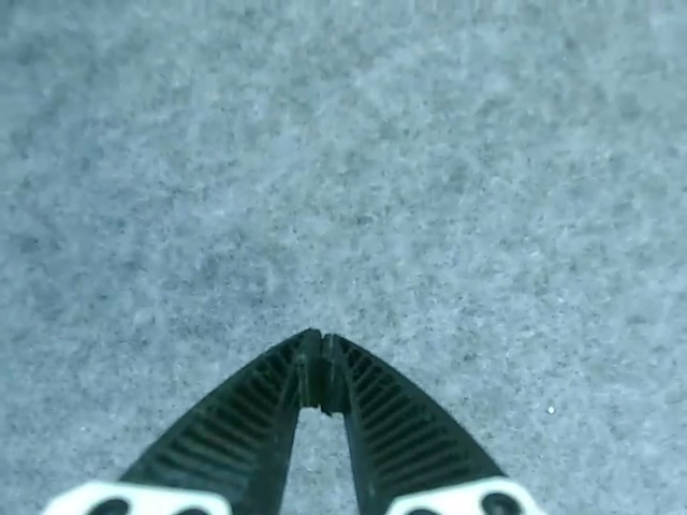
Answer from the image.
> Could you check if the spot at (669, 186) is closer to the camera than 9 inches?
Yes.
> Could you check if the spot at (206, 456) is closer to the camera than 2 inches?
No.
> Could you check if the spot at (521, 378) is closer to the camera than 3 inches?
No.
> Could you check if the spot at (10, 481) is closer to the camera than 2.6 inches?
No.
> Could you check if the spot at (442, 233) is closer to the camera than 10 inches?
Yes.
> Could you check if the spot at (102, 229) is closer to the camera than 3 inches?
No.
